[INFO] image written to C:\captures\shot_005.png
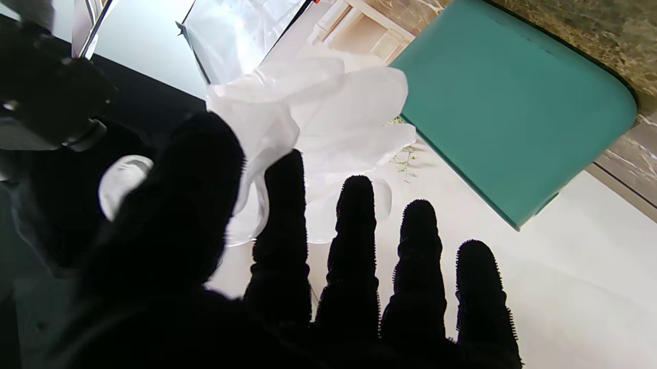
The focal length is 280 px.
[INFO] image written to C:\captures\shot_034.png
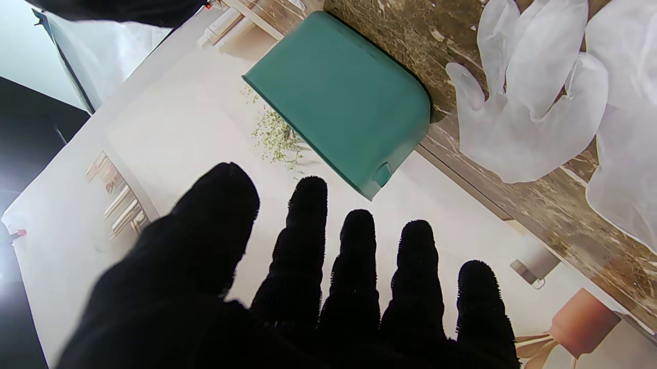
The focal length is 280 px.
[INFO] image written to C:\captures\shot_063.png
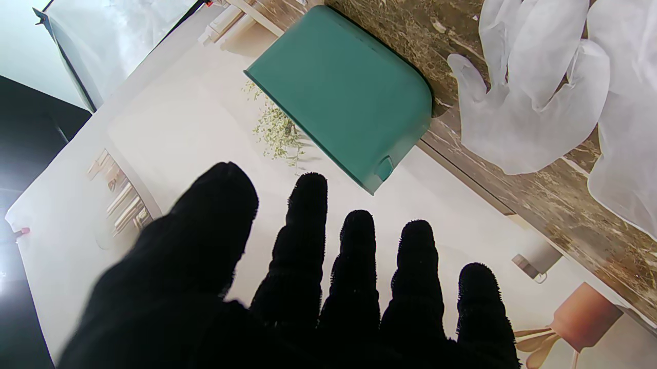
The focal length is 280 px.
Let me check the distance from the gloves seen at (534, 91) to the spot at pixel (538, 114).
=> 0.025 m
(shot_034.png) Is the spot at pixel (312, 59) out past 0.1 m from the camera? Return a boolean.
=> true
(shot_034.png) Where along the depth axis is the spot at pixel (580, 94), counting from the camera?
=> 0.167 m
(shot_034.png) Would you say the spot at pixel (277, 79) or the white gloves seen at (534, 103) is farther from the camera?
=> the spot at pixel (277, 79)
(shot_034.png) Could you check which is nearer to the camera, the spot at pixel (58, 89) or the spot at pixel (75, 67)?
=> the spot at pixel (75, 67)
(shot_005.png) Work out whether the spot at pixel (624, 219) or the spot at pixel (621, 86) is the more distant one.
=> the spot at pixel (624, 219)
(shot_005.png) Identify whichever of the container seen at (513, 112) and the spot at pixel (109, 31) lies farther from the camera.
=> the spot at pixel (109, 31)
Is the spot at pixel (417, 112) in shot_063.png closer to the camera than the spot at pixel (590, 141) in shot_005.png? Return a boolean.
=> false
